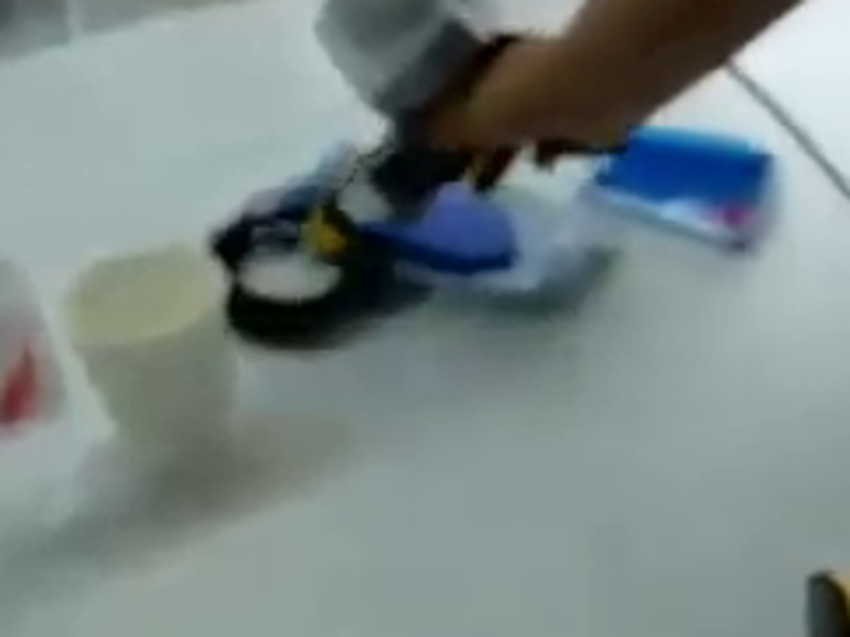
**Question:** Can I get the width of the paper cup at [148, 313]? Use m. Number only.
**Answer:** 0.060

